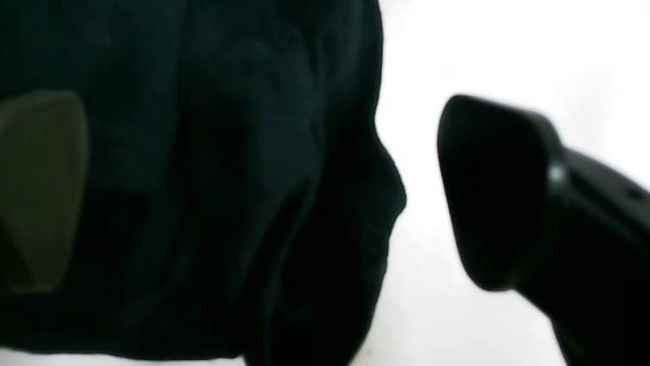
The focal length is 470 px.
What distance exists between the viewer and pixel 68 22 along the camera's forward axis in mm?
104

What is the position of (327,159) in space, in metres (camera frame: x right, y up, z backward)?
(0.000, 0.006, -0.122)

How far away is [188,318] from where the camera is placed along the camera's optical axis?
4.58 inches

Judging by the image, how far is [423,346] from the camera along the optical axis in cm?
18.5

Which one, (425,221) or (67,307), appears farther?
(425,221)

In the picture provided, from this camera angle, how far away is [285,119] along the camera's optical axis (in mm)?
111

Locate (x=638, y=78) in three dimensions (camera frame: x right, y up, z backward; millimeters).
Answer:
(112, 38, -185)

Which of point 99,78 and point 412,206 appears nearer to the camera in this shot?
point 99,78

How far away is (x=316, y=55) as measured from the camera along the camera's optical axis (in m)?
0.115

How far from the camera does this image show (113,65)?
10.6cm

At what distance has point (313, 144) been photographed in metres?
0.115

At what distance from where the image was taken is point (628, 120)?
0.611ft

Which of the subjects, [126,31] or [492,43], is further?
[492,43]

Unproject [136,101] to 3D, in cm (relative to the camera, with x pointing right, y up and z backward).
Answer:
(-4.6, 2.0, -10.7)

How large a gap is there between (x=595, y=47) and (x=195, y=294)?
0.164 m

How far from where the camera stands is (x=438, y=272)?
183 mm

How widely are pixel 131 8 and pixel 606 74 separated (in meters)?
0.167

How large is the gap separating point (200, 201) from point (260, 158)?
0.063ft

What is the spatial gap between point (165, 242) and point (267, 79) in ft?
0.155

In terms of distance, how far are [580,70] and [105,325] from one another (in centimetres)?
17.9
